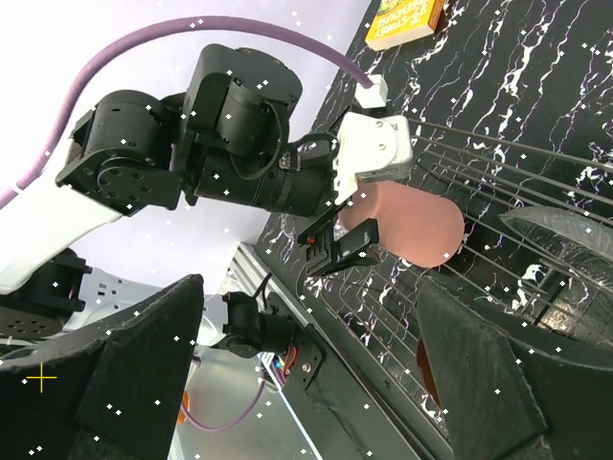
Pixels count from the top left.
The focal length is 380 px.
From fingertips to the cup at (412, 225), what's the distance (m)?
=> Around 0.256 m
